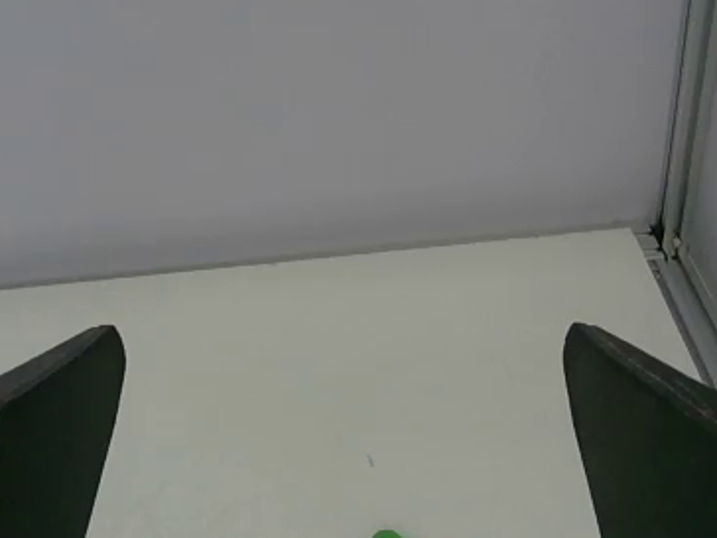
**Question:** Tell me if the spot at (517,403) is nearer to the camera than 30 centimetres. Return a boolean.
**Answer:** False

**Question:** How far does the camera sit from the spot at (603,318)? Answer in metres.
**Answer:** Roughly 0.743 metres.

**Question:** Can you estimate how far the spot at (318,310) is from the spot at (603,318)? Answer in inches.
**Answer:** 11.3 inches or so.

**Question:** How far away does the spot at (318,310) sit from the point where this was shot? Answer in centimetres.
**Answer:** Estimated at 80.8 centimetres.

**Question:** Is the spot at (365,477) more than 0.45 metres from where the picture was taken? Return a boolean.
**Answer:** True

